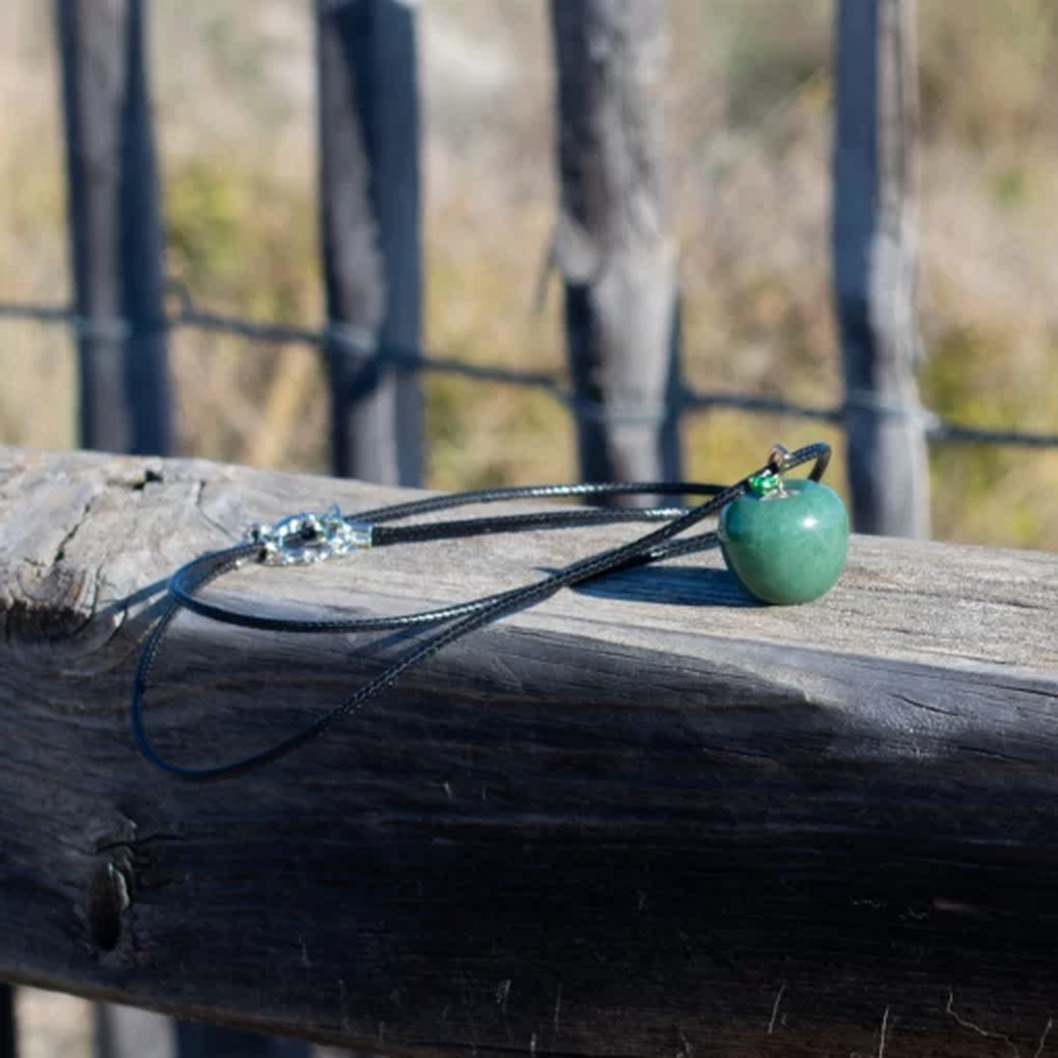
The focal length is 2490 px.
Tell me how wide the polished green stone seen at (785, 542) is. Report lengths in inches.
It's about 0.8 in across.
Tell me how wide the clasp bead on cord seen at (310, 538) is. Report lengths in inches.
It's about 0.3 in across.
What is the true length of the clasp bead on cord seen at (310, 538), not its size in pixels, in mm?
21 mm.
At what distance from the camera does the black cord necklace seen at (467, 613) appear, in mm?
Depth: 382 mm.
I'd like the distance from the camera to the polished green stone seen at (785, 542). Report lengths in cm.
38.5 cm, roughly.
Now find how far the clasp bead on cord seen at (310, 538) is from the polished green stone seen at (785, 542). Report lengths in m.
I'd say 0.083 m.
